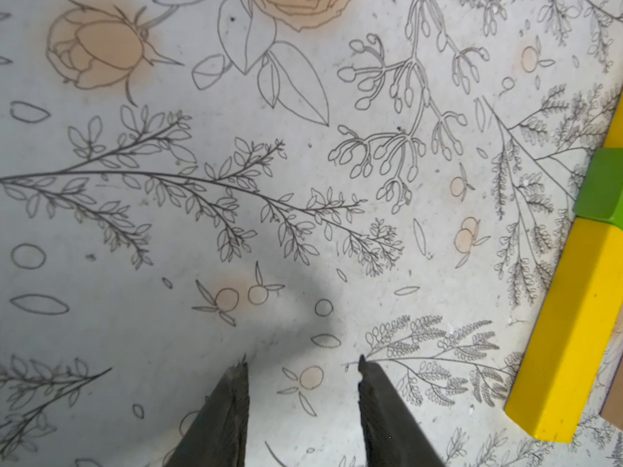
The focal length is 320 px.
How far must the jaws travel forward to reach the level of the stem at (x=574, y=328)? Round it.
3 cm
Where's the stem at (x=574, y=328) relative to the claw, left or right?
right
